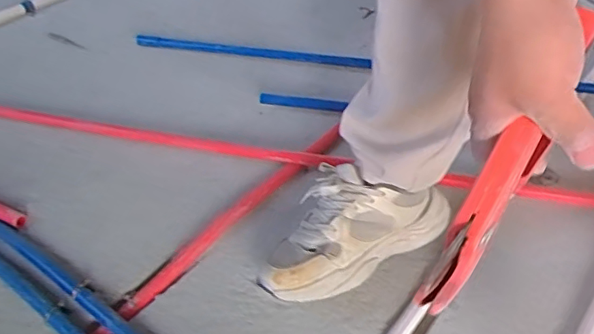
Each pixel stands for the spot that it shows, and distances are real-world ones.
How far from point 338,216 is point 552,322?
292 millimetres

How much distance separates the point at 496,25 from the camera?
1.018ft

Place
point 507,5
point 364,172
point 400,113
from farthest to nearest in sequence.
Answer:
point 364,172
point 400,113
point 507,5

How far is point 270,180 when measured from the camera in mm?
825

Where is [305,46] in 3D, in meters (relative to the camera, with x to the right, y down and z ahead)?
(0.024, -0.346, 1.536)

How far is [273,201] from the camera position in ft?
2.61

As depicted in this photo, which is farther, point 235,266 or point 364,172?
point 235,266

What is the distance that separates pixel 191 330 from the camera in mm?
662

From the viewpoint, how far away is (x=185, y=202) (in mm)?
821

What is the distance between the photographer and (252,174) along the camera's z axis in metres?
0.84

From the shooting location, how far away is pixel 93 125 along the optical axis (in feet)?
3.20

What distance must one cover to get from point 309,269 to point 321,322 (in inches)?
3.65

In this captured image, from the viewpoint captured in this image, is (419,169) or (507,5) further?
(419,169)

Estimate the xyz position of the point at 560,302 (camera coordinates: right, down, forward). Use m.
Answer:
(0.331, 0.170, 0.683)

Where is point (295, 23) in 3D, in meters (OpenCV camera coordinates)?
(-0.005, -0.417, 1.552)

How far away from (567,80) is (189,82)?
1.06 meters

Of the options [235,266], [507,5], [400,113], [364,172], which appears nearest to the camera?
[507,5]

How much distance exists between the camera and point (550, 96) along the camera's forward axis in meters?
0.30

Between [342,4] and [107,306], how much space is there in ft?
3.75

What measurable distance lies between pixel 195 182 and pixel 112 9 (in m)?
0.68

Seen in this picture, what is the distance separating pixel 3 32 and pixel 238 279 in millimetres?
862

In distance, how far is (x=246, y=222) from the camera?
772 mm

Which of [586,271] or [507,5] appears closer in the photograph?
[507,5]
